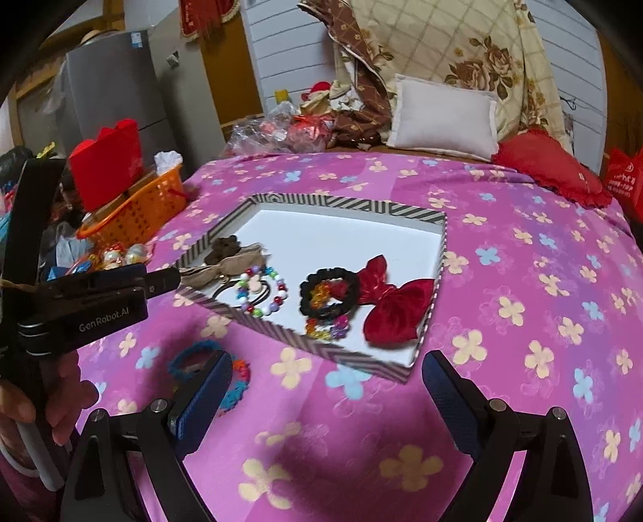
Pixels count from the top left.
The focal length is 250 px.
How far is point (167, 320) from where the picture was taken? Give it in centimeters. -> Approx. 28.2 centimeters
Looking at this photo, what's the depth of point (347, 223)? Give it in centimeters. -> Approx. 35.7 centimeters
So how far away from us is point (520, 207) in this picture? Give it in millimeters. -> Approx. 349 millimeters
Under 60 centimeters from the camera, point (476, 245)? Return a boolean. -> True
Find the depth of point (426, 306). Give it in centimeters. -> Approx. 20.9 centimeters
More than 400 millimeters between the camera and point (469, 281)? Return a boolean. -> False
